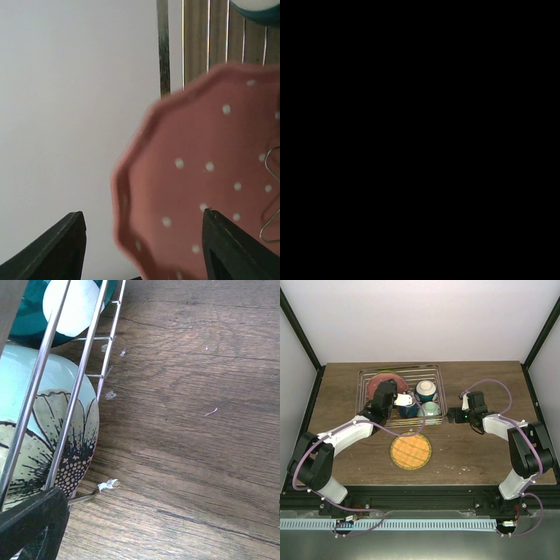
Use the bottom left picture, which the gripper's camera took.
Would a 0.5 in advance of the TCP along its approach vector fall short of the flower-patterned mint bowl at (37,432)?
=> Yep.
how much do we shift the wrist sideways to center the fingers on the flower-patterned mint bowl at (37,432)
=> Left 67 mm.
